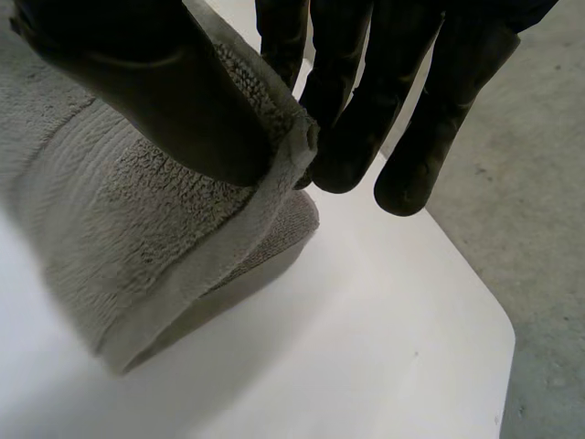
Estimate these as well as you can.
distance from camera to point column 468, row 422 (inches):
16.0
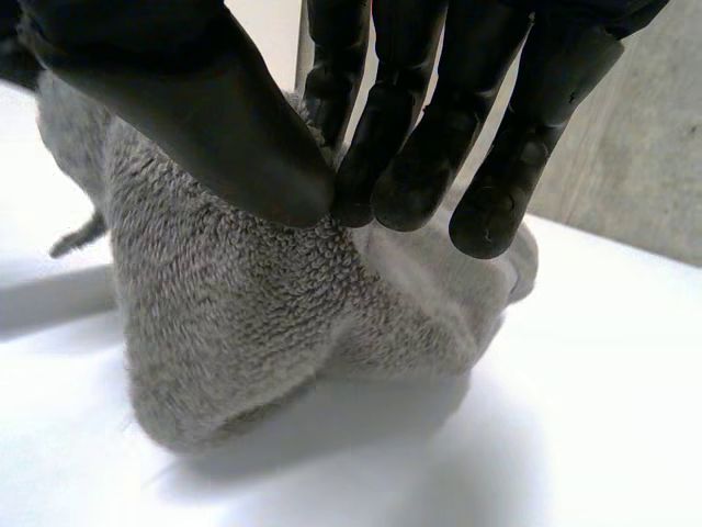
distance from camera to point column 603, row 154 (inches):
22.2
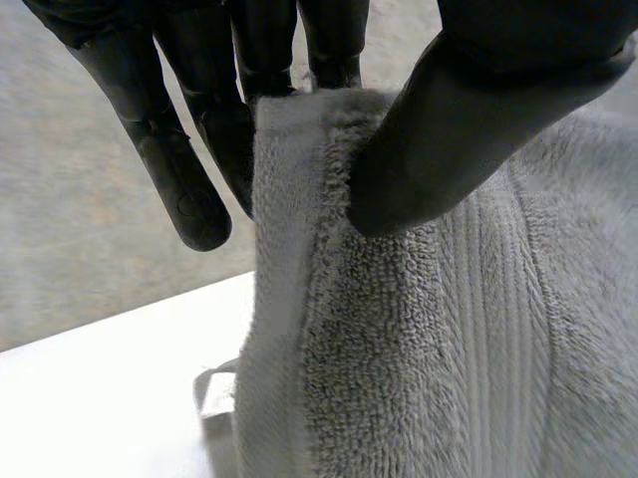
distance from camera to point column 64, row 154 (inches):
20.3
